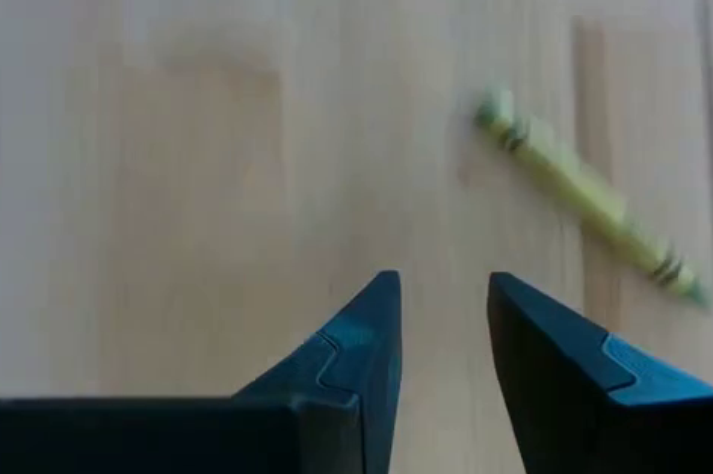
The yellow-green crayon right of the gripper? Yes
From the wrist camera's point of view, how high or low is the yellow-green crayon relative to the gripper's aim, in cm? 1.5 cm up
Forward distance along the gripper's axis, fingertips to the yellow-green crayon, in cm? ~4.8 cm
